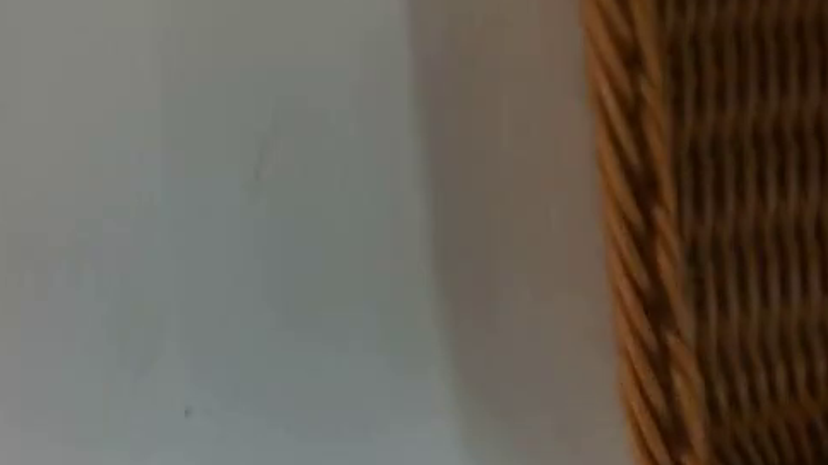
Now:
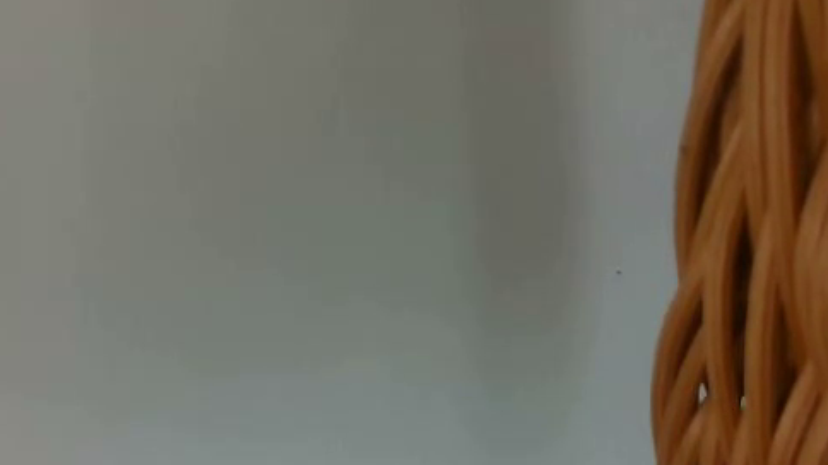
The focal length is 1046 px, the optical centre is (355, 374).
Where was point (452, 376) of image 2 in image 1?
out of view
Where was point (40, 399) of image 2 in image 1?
out of view
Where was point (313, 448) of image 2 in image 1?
out of view
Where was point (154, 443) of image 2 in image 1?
out of view
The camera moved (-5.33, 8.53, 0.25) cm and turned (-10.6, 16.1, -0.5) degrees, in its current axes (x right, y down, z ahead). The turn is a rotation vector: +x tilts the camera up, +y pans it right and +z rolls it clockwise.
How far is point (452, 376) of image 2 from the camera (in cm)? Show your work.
In image 1: out of view, so can't triangulate
Depth by eye ~ 30.0 cm
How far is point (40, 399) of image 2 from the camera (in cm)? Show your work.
In image 1: out of view, so can't triangulate
Depth by eye ~ 24.8 cm
